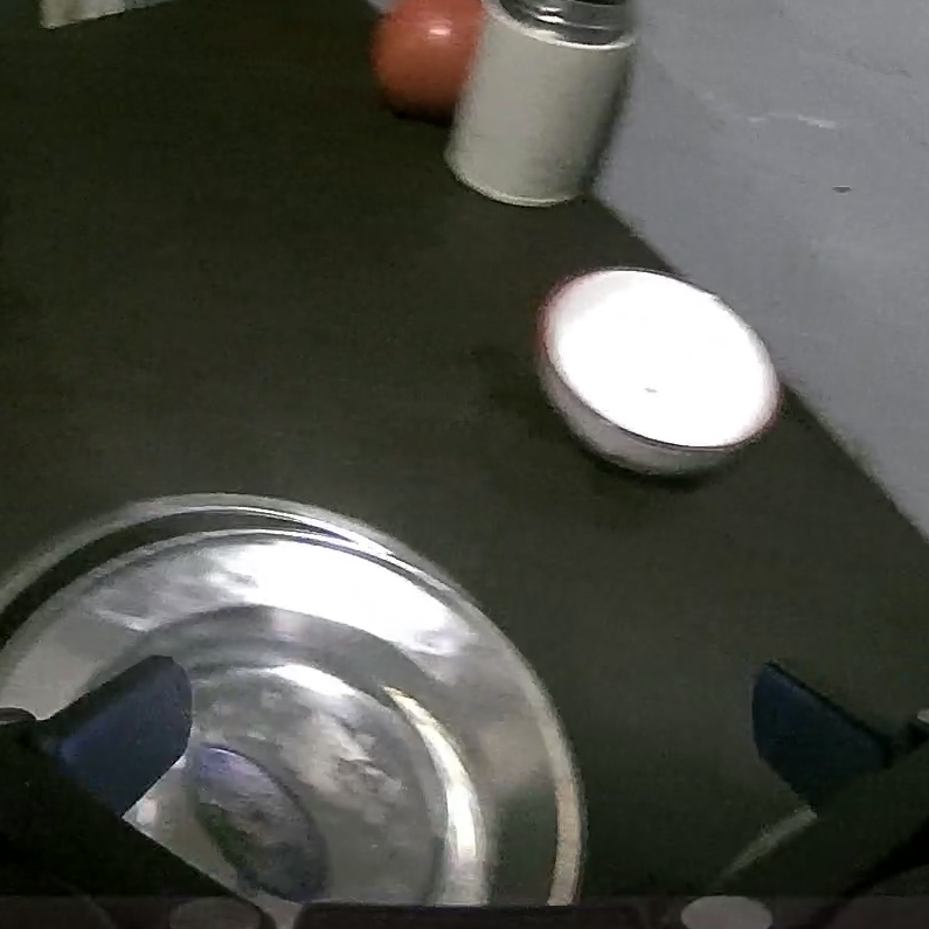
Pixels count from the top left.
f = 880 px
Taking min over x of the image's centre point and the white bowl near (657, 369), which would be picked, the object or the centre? The centre.
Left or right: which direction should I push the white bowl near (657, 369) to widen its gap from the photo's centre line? Right.
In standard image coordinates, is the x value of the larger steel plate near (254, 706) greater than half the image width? No.
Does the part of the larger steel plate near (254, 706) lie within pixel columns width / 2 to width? No.
